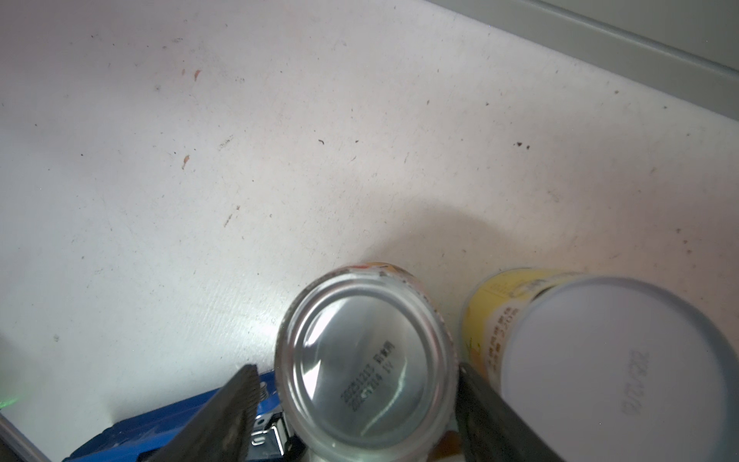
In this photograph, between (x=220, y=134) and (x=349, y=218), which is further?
(x=220, y=134)

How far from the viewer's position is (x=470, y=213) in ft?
0.52

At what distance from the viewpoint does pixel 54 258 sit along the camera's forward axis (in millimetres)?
207

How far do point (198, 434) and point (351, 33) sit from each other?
0.695 feet

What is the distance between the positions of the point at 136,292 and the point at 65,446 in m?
0.12

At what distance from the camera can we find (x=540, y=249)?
151 millimetres

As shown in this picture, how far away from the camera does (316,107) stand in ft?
0.59

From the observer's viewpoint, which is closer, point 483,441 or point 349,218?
point 483,441

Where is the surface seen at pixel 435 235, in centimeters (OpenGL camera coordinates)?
(5.0, -0.3, -16.1)

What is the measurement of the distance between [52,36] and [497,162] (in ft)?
1.23

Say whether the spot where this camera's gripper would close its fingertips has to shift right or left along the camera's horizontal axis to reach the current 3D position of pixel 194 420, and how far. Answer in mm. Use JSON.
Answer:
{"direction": "left", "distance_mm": 40}

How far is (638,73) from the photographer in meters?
0.14

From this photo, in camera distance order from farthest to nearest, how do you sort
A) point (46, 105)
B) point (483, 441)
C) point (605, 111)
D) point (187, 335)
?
point (46, 105) → point (187, 335) → point (605, 111) → point (483, 441)

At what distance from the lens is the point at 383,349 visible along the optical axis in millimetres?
90

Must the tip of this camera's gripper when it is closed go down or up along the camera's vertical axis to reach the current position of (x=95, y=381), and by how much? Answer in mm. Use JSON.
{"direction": "down", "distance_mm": 55}

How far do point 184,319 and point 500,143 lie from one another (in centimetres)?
23.8

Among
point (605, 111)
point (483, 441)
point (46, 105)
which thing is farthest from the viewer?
point (46, 105)

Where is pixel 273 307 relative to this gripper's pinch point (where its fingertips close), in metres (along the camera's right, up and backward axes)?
(-0.053, 0.002, -0.080)

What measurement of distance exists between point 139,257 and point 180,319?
5.5cm

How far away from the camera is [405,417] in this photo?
0.283ft

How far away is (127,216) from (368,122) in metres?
0.19

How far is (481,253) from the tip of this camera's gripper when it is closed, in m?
0.11

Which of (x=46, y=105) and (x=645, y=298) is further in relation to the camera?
(x=46, y=105)

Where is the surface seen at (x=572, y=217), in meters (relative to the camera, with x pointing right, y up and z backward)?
(0.126, 0.007, -0.149)

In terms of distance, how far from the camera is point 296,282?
173 mm

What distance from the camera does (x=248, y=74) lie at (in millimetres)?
190

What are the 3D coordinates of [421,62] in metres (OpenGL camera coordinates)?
(0.044, 0.103, -0.169)
